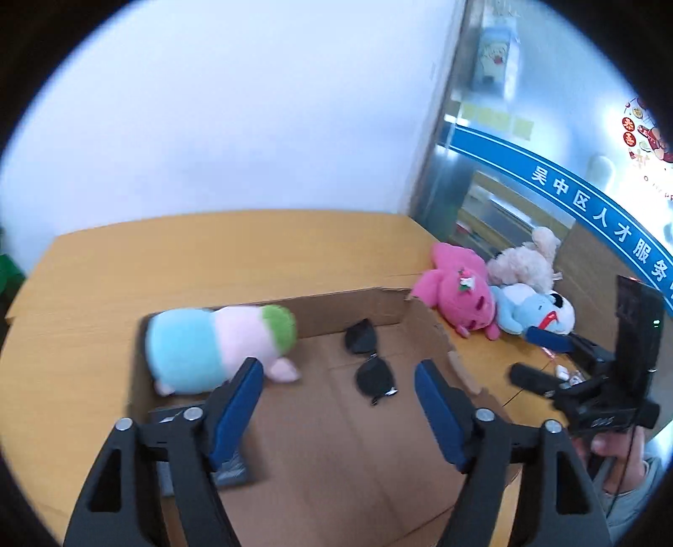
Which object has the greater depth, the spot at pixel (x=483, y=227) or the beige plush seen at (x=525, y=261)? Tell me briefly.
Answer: The spot at pixel (x=483, y=227) is more distant.
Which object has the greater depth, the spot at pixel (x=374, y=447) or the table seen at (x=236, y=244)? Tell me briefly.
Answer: The table seen at (x=236, y=244) is more distant.
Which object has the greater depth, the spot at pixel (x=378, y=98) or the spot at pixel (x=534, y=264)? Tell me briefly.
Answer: The spot at pixel (x=378, y=98) is more distant.
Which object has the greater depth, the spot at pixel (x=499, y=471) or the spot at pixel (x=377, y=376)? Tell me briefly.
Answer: The spot at pixel (x=377, y=376) is more distant.
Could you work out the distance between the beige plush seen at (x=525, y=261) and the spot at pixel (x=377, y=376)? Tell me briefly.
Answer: I'd say 43.9cm.
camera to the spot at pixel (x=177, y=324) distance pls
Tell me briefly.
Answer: The depth is 22.3cm.
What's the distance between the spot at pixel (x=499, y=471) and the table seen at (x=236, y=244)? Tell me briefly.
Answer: About 60.0cm, straight-line.
